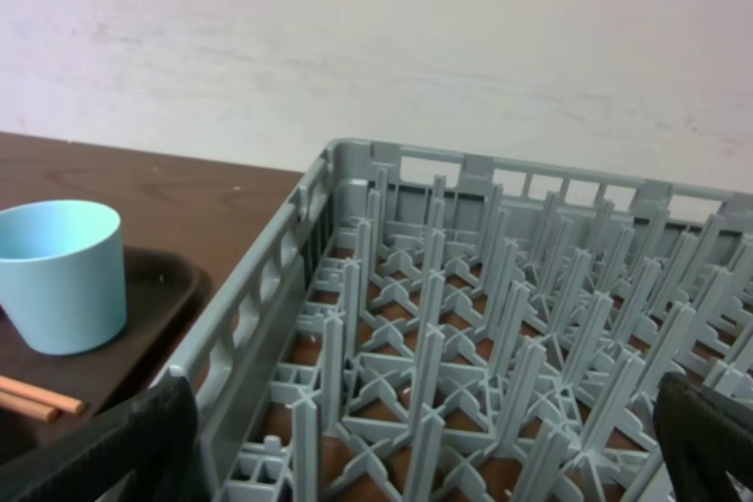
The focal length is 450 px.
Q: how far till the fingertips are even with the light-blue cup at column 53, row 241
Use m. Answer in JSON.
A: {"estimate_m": 0.204}
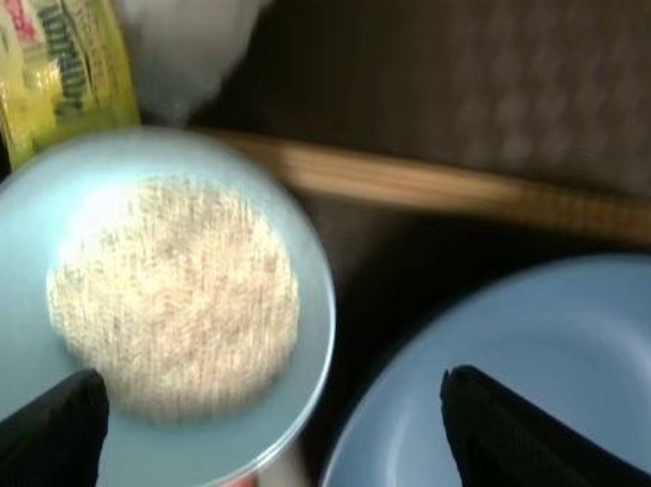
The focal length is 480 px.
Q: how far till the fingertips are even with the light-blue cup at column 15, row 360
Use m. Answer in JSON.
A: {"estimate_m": 0.057}
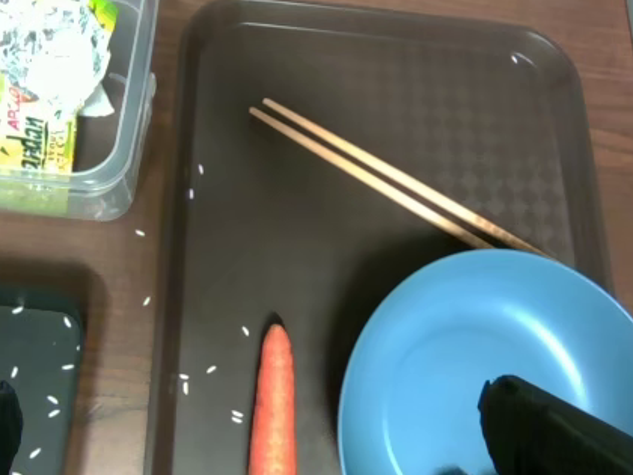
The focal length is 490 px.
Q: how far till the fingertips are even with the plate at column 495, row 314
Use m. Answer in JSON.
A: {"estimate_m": 0.187}
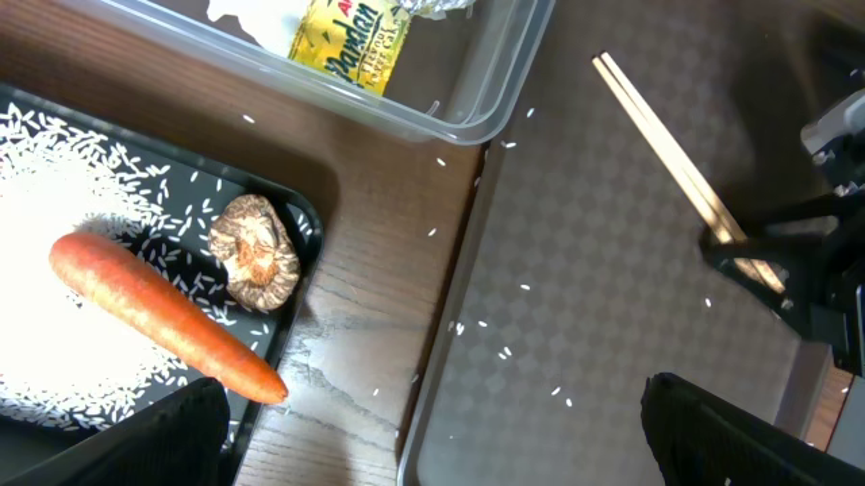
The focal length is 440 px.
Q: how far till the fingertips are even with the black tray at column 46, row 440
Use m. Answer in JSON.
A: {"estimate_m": 0.096}
